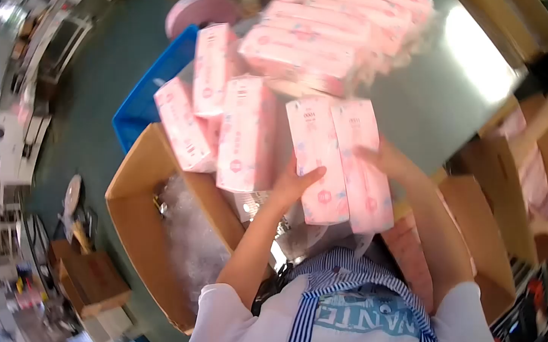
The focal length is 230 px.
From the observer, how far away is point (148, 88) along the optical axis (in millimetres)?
1148

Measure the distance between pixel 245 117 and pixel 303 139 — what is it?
13.3 cm

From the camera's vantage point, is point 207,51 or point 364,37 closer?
point 364,37

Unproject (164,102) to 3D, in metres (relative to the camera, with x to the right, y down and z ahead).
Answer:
(-0.285, -0.179, 0.541)

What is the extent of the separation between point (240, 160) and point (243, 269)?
221 mm

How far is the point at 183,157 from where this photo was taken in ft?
1.700

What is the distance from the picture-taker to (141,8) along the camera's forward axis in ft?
5.651

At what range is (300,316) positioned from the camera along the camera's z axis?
0.773ft

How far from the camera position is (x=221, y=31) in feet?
1.667

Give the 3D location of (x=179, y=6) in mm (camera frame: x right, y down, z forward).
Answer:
(-599, -1022, 1096)

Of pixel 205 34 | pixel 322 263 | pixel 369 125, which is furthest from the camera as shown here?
pixel 205 34

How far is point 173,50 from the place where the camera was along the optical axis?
3.506ft

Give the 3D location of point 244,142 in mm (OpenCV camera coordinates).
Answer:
(-62, -61, 487)

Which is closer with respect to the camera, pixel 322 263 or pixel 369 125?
pixel 369 125

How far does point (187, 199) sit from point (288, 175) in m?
0.545

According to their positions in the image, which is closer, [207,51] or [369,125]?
[369,125]

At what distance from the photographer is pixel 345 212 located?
42.5 cm

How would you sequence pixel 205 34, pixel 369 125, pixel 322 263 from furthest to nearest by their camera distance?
pixel 205 34, pixel 322 263, pixel 369 125

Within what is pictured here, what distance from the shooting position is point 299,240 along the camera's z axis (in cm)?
57.1

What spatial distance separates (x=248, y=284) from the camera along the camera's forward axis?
1.245 ft

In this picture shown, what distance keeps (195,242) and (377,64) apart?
2.663 feet

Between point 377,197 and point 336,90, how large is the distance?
0.257 metres

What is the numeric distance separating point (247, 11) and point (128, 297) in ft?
8.529
